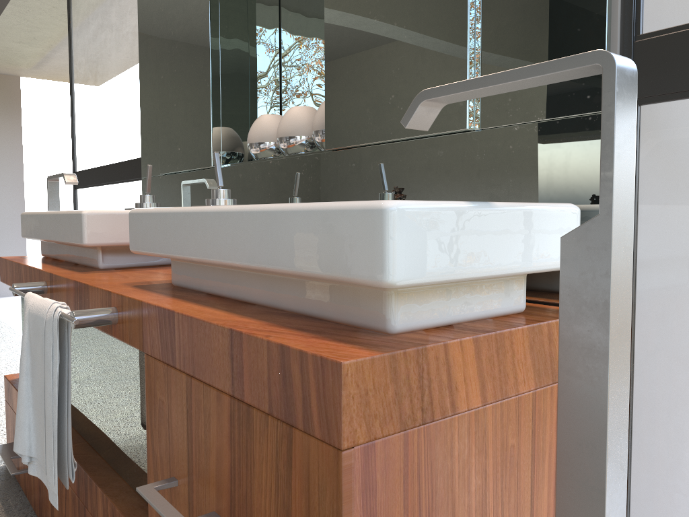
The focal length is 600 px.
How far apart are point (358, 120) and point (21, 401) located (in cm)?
88

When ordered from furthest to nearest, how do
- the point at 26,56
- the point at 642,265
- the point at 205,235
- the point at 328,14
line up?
the point at 26,56, the point at 642,265, the point at 328,14, the point at 205,235

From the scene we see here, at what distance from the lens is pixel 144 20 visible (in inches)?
83.8

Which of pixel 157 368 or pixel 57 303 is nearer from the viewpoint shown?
pixel 157 368

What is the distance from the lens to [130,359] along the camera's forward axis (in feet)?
3.76

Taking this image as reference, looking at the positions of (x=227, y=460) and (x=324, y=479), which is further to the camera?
(x=227, y=460)

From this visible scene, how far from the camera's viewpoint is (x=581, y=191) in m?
0.85

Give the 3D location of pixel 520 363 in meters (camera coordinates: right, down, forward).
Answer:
(0.21, 0.13, 0.72)

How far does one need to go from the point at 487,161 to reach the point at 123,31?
740 centimetres

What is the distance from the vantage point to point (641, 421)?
4.45 m

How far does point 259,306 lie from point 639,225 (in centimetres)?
440

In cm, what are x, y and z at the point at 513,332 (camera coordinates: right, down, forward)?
(20, 9, 71)

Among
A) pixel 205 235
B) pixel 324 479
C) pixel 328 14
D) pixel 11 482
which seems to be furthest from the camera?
pixel 11 482

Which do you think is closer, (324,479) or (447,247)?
(324,479)

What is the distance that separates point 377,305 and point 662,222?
15.6 ft

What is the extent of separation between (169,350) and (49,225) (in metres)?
1.01

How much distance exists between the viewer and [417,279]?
60cm

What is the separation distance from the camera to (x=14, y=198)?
20.7 ft

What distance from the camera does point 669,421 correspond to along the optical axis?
4450 millimetres

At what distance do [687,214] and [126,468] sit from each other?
15.6ft

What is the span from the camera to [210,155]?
67.9 inches

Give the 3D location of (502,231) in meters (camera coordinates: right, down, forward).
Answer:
(0.18, -0.02, 0.69)

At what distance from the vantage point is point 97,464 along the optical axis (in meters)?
1.29
